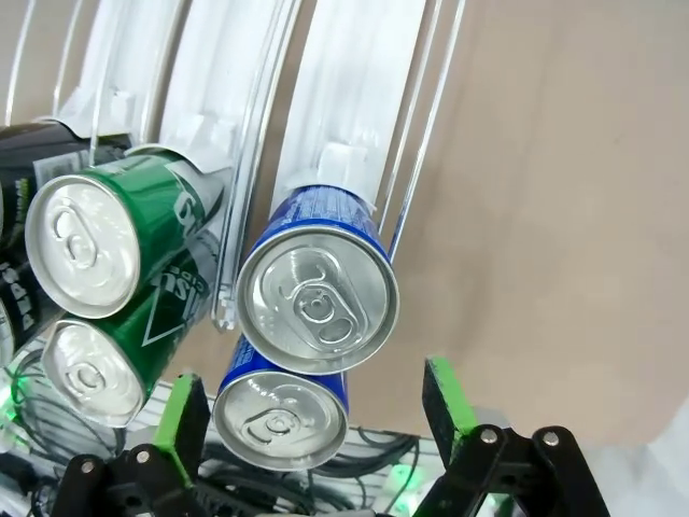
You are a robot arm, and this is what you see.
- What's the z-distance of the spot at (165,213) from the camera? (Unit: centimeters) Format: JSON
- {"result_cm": 13.2}
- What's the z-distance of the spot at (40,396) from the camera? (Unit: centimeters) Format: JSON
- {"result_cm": 47.5}
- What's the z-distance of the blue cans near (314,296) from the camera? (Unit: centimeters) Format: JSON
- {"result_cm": 11.9}
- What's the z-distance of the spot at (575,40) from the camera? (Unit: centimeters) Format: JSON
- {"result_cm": 21.3}
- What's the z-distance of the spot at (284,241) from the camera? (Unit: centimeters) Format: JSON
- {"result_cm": 11.4}
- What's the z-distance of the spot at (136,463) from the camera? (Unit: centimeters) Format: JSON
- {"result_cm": 8.2}
